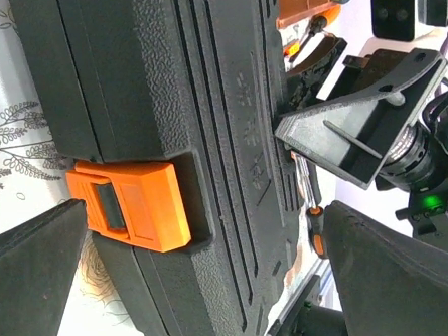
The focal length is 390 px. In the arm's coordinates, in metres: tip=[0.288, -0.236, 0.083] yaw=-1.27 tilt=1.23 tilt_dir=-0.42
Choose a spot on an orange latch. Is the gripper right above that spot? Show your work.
Orange latch: pixel (133, 199)
Where the gripper would land: (186, 205)
Offset right in the picture ≈ -0.014 m
Offset up in the picture ≈ 0.003 m
Picture right, in the arm's axes = (cos(yaw), sin(yaw)) = (cos(-1.27), sin(-1.27)) = (0.296, -0.955)
Picture up, in the arm's axes = (-sin(yaw), cos(yaw)) = (0.955, 0.296)
Move = offset right × picture right + offset up × picture up = -0.014 × (0.296, -0.955) + 0.003 × (0.955, 0.296) = (-0.001, 0.014) m
Target = tip + move = (0.288, -0.236) + (-0.001, 0.014) = (0.287, -0.222) m
Length of the move = √((-0.001)² + 0.014²) = 0.014 m
Lined up (within 0.02 m)? 0.014 < 0.02, so yes
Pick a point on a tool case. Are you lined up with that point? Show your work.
Tool case: pixel (144, 10)
Where the gripper would land: (186, 205)
Offset right in the picture ≈ -0.027 m
Offset up in the picture ≈ 0.068 m
Picture right, in the arm's axes = (cos(yaw), sin(yaw)) = (cos(-1.27), sin(-1.27)) = (0.296, -0.955)
Picture up, in the arm's axes = (-sin(yaw), cos(yaw)) = (0.955, 0.296)
Move = offset right × picture right + offset up × picture up = -0.027 × (0.296, -0.955) + 0.068 × (0.955, 0.296) = (0.057, 0.046) m
Target = tip + move = (0.288, -0.236) + (0.057, 0.046) = (0.345, -0.190) m
Length of the move = √(0.057² + 0.046²) = 0.073 m
Lined up (within 0.02 m)? 0.073 ≥ 0.02, so no
